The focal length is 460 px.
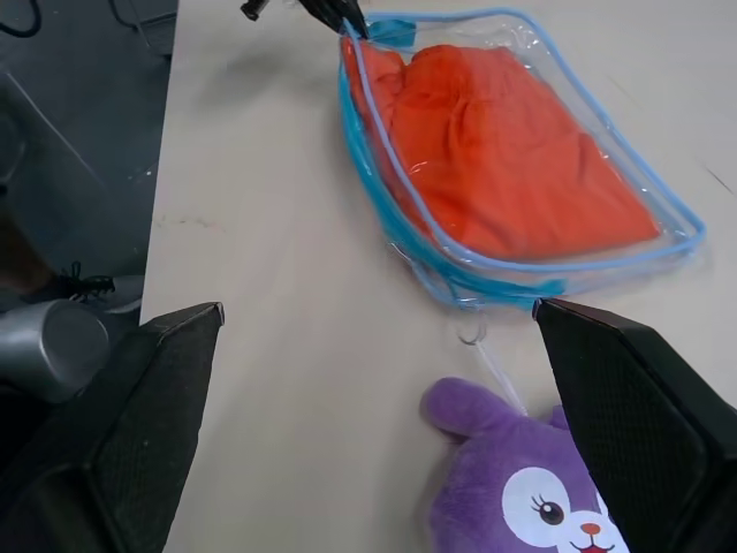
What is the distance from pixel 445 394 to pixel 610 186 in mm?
181

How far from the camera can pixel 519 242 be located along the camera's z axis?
25.4 centimetres

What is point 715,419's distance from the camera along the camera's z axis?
0.191 ft

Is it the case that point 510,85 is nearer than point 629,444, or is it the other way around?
point 629,444

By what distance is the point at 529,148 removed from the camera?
29.8 centimetres

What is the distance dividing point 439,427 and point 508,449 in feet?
0.147

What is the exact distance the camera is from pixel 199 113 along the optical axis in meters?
0.385

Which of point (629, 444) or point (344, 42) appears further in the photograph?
point (344, 42)

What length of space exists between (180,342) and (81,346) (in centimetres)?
38.7

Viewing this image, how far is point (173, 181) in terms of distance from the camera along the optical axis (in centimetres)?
34.0

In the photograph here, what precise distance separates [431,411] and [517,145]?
181 millimetres

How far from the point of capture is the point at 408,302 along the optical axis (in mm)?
265

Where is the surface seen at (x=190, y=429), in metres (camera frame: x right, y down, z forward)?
(-0.031, 0.028, 0.082)

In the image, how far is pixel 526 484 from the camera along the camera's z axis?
172 mm

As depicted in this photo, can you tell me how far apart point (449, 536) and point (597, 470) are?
0.376 ft

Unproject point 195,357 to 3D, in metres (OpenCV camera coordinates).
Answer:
(-0.031, 0.016, 0.086)

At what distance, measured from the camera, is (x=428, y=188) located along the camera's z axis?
269mm

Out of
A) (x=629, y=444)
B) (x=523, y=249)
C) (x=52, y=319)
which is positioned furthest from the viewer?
(x=52, y=319)

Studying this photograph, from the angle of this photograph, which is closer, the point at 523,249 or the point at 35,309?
the point at 523,249

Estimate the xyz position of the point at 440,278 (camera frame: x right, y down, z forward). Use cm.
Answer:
(4.4, 0.4, 25.7)

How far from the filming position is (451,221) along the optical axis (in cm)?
25.5

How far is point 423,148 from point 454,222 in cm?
6.3

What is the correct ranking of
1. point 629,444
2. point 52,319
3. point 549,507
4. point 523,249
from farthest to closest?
point 52,319
point 523,249
point 549,507
point 629,444
